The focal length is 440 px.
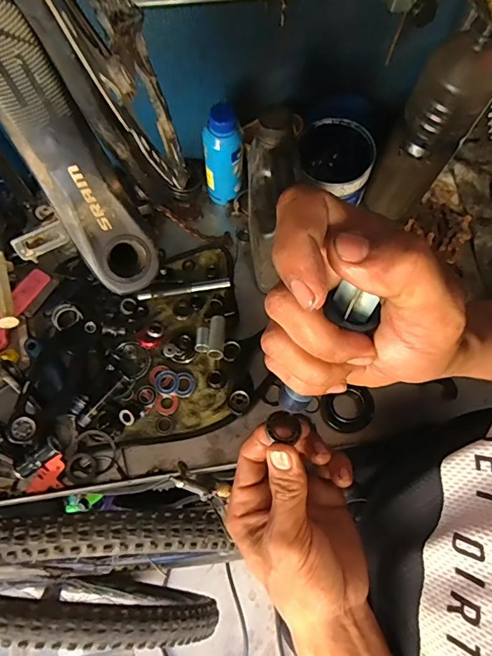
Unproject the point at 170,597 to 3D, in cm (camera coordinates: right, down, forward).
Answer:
(-18.2, 65.2, 105.4)

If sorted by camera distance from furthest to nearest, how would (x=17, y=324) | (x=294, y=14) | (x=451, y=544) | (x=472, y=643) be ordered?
(x=17, y=324), (x=294, y=14), (x=451, y=544), (x=472, y=643)

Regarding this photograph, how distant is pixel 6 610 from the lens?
607 millimetres

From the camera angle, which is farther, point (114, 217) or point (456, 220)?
point (456, 220)

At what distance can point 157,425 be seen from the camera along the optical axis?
1.719 feet

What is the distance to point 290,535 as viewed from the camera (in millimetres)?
265

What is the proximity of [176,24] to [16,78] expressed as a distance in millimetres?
306

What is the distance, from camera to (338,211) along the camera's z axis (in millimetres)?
180

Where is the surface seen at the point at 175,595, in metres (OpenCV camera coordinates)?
(-0.172, 0.649, 1.059)

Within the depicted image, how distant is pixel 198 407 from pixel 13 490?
230 mm

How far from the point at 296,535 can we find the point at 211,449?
0.259 metres

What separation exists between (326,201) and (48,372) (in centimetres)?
45.6

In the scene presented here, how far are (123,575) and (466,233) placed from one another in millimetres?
1152

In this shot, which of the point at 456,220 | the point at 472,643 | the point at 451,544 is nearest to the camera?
the point at 472,643

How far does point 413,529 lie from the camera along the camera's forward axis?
0.309m

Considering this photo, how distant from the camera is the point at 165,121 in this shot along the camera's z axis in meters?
0.233

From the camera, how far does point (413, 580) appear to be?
29.9cm

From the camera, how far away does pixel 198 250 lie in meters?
0.606

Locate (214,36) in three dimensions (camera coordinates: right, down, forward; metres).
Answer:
(-0.035, -0.319, 0.477)

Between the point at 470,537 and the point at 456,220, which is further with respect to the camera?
the point at 456,220

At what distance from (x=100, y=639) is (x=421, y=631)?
54.4cm

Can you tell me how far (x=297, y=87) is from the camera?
549 millimetres

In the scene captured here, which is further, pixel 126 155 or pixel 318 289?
pixel 126 155
